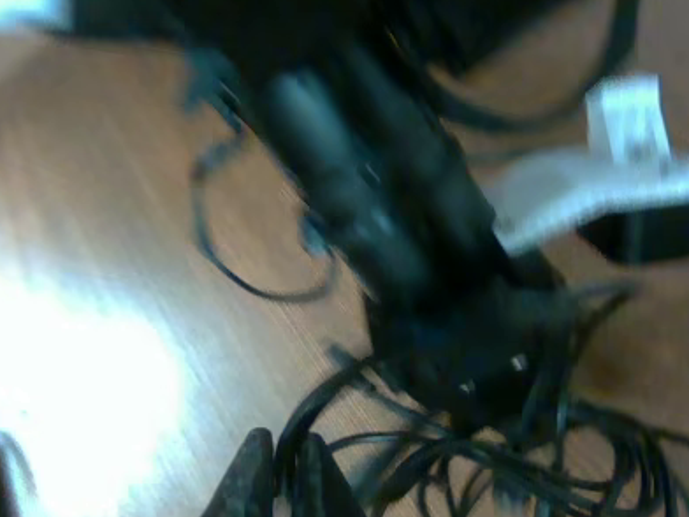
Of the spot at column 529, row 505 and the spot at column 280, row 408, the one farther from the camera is the spot at column 280, row 408.
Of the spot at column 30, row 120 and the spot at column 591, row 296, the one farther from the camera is the spot at column 30, row 120.
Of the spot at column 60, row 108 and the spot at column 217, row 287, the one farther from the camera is the spot at column 60, row 108.
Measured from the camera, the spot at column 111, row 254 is 46.4 cm away.
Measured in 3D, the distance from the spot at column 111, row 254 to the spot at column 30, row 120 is 26.4 cm.
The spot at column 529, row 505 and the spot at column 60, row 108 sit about 58.4 cm from each other.
